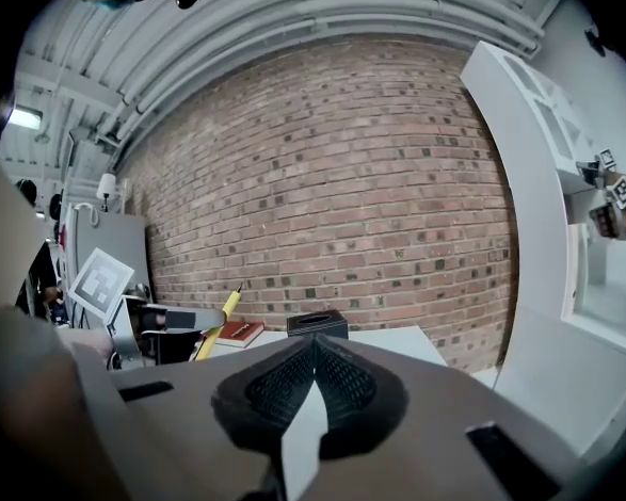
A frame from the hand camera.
Q: does the knife @ 231,302 sit closer to the lens than pixel 317,253 does
Write 1 for yes and 0 for no.
A: 1
Q: Which object has the greater depth, pixel 218,167 or pixel 356,123?
A: pixel 218,167
Q: Need depth of pixel 432,205 from the camera. [millimeters] Digits only.
A: 532
Q: What distance separates pixel 247,314 from the camera in millimeters? Digits only.
A: 713
